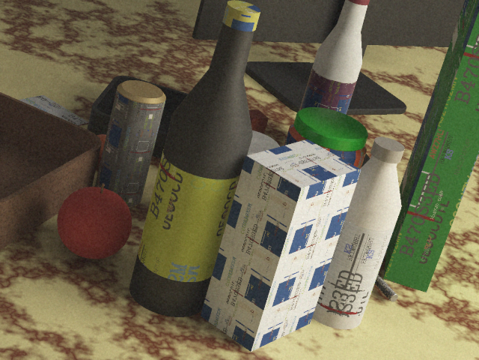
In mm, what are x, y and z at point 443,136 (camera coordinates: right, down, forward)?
(211, -45, 1206)

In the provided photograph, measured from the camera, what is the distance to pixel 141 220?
49.65 inches

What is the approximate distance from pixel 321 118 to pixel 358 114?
0.45 metres

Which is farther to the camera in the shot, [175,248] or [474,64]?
[474,64]

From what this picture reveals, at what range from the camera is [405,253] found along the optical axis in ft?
4.15

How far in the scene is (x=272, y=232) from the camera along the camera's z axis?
1.04 meters

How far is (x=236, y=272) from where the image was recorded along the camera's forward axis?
107.9 centimetres

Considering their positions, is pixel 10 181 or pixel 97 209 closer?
pixel 97 209

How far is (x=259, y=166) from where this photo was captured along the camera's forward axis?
3.408 feet

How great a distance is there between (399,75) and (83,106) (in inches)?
25.50

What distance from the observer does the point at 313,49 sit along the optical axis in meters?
1.94

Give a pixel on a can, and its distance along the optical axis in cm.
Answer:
(131, 139), 123.2 cm

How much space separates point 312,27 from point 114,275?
0.67 meters

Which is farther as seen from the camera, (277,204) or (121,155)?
(121,155)

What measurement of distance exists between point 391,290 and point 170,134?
1.085 feet

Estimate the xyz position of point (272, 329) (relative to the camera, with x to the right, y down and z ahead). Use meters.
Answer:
(0.031, 0.141, 1.099)

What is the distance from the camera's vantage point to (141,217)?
4.157 ft

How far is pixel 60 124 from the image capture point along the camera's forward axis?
1.30 m
